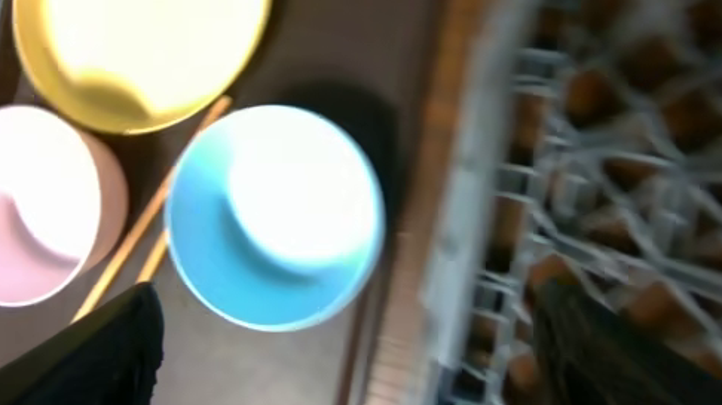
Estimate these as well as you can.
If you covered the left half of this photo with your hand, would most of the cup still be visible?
No.
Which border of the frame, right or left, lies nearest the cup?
Left.
